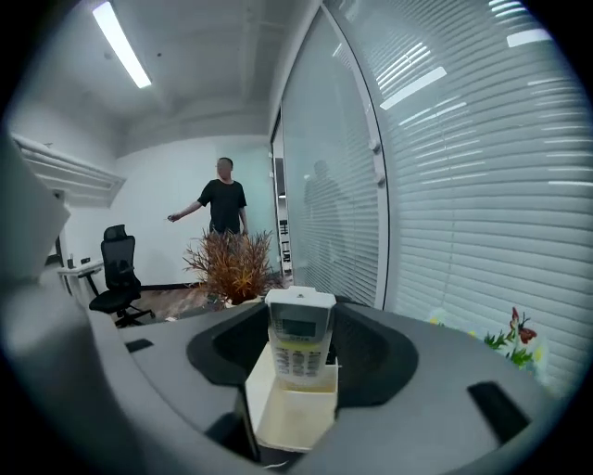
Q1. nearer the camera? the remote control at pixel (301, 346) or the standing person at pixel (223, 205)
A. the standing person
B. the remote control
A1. B

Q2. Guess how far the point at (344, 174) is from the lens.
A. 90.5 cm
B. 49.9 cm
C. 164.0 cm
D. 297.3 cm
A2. B

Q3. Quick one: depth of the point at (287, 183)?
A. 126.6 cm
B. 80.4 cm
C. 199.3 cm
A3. A

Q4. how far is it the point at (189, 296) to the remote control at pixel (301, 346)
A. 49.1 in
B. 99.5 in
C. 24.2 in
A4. B

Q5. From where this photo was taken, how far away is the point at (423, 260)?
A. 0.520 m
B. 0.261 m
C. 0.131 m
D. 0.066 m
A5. B

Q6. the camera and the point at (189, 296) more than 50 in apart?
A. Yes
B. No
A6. A

